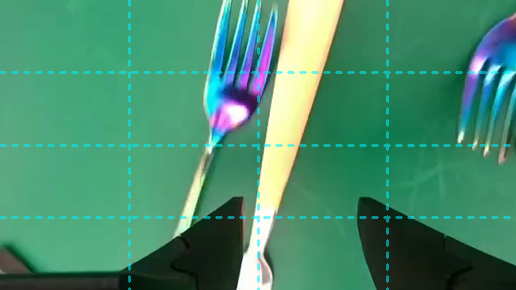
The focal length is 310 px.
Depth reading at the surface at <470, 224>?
12.9 cm
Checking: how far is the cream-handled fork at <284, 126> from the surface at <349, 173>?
3.5 cm
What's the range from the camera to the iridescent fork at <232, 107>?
13.4 cm
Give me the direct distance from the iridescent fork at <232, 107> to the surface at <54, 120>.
8.6 cm
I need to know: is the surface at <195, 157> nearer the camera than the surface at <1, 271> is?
yes
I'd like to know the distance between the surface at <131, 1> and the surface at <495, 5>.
14.1 cm
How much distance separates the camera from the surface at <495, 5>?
11.1 cm
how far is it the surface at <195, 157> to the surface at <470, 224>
12.6 cm
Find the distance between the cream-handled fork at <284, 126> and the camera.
12.9 cm
